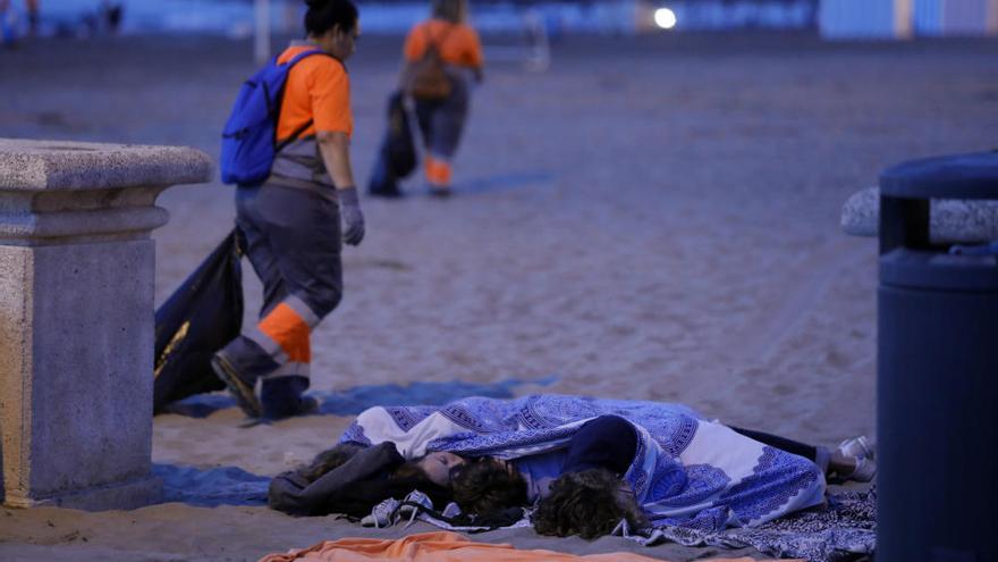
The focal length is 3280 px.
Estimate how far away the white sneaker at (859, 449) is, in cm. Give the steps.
Edge pixels: (838, 445), (875, 450)
Real span parallel to the image plane ≈ 13.3 cm
Apparent span = sqrt((875 - 838)^2 + (450 - 445)^2) = 37 px
Depth = focal length * real span / apparent span = 3280 * 13.3 / 37 = 1179.0 cm
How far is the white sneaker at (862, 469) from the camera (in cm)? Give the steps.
Edge pixels: (848, 475), (874, 475)
Real span parallel to the image plane ≈ 8.9 cm
Apparent span = 874 - 848 = 26 px
Depth = focal length * real span / apparent span = 3280 * 8.9 / 26 = 1122.8 cm
